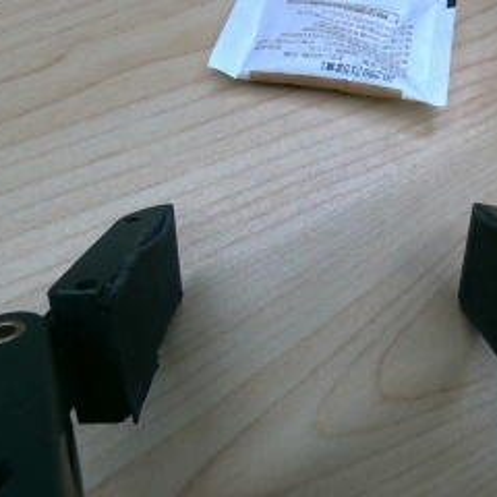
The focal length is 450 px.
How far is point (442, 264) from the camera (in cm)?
10.9
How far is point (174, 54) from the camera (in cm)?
13.8
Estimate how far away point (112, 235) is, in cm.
7.9
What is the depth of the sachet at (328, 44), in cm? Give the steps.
Physical span ≈ 6.9 cm
Edges: (220, 35), (449, 54)
Span in the image = √((449 − 220)² + (54 − 35)²) = 230 px
Distance = focal length × physical span ÷ span in the image = 450 × 6.9 ÷ 230 = 13.5 cm
